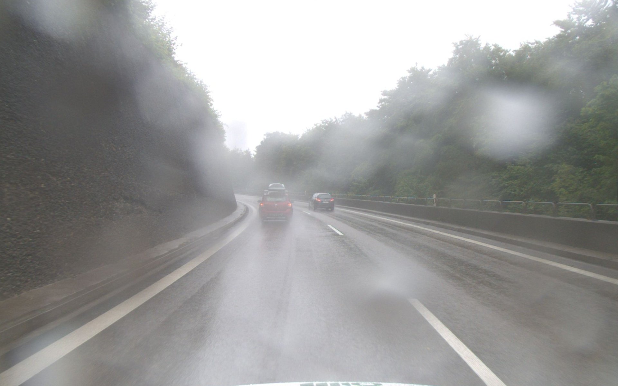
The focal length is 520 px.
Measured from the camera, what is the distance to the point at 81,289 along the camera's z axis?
7.85 m

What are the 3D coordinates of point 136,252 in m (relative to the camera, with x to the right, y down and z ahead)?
(-3.92, 1.33, 11.47)

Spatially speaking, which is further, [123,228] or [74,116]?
[123,228]

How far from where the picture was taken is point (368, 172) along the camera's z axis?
67.8 meters

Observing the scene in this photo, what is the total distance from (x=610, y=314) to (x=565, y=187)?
2265cm

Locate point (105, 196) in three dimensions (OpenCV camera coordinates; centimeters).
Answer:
(-427, 12, 1065)

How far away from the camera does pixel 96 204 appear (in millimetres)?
10188

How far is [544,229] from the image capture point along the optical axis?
51.9 feet

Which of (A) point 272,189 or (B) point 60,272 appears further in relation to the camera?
(A) point 272,189

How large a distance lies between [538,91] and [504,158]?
5341 mm

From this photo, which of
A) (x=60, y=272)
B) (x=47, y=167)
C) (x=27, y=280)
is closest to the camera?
(x=27, y=280)

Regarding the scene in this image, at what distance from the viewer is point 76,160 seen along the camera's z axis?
382 inches

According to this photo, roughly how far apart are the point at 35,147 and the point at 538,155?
1105 inches

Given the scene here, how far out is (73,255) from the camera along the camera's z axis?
28.2ft

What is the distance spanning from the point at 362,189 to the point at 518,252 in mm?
51532

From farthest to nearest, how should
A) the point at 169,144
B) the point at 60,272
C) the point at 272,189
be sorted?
the point at 272,189
the point at 169,144
the point at 60,272

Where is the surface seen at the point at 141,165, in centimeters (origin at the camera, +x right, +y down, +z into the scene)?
(-464, -62, 1396)

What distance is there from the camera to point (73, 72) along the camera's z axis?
1071 cm

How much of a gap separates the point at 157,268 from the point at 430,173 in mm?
48868

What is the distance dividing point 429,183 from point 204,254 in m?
35.0

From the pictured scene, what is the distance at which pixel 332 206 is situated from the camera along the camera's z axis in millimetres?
43637

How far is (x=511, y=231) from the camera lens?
18.0m

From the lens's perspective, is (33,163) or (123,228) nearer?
(33,163)
